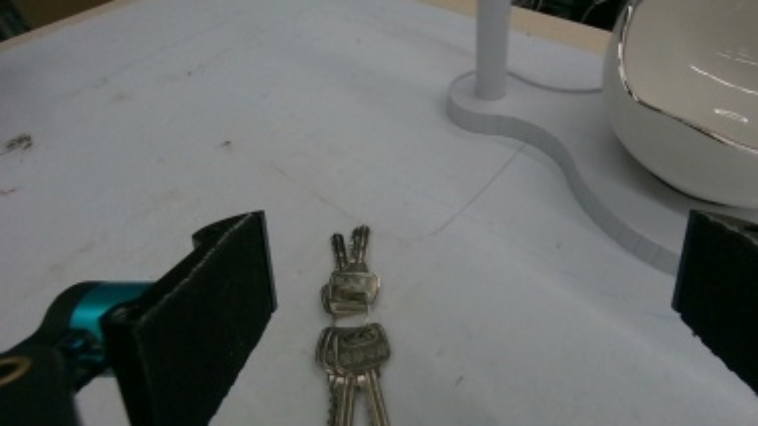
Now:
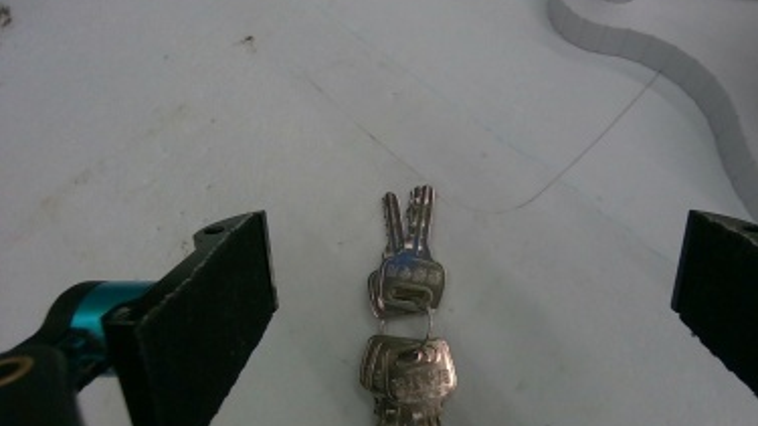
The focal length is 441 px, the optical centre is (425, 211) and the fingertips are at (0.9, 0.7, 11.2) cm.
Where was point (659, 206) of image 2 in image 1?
[534, 225]
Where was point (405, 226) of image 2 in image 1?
[348, 252]
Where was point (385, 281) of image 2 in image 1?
[333, 288]
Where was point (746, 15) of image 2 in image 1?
[577, 103]
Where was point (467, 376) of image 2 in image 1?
[398, 350]
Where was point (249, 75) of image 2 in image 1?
[227, 167]
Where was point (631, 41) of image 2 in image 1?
[503, 123]
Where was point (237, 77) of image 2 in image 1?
[217, 169]
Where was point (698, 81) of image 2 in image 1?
[550, 145]
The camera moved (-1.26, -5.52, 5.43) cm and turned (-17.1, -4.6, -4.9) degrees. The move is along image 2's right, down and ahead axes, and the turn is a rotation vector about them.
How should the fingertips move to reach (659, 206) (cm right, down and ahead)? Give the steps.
Same point in image 1: (534, 225)
Lens distortion: small
With the camera's turn undone = (534, 225) rotated by (17.1, 4.6, 4.9) degrees = (581, 101)
Parallax in y = 101 - 206 = -105 px
Pixels from centre = 101 - 211 = -110 px
Depth = (focal length * move down - pixels from centre * move ahead) / parallax = (441 * (-5.52) - (-110) * 5.43) / (-105) = (-2434.32 - (-597.3)) / (-105) = -1837.02 / (-105) = 17.5 cm
Right of the camera = (x - centre x) * depth / focal length = (659 - 425) * 17.5 / 441 = 9.3 cm
Down from the camera = (y - centre y) * depth / focal length = (206 - 211) * 17.5 / 441 = -0.2 cm
Offset = (right, down, depth) - fingertips = (9.3, -0.2, 17.5) - (0.9, 0.7, 11.2) = (8.4, -0.9, 6.3) cm
If I closed now, would that point be between the fingertips? no
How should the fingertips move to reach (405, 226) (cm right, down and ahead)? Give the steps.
Same point in image 1: (348, 252)
Lens distortion: small
With the camera's turn undone = (348, 252) rotated by (17.1, 4.6, 4.9) degrees = (386, 114)
Parallax in y = 114 - 226 = -112 px
Pixels from centre = 114 - 211 = -97 px
Depth = (focal length * move down - pixels from centre * move ahead) / parallax = (441 * (-5.52) - (-97) * 5.43) / (-112) = (-2434.32 - (-526.71)) / (-112) = -1907.61 / (-112) = 17.0 cm
Right of the camera = (x - centre x) * depth / focal length = (405 - 425) * 17.0 / 441 = -0.8 cm
Down from the camera = (y - centre y) * depth / focal length = (226 - 211) * 17.0 / 441 = 0.6 cm
Offset = (right, down, depth) - fingertips = (-0.8, 0.6, 17.0) - (0.9, 0.7, 11.2) = (-1.7, -0.1, 5.8) cm
If I closed now, would that point be between the fingertips? no
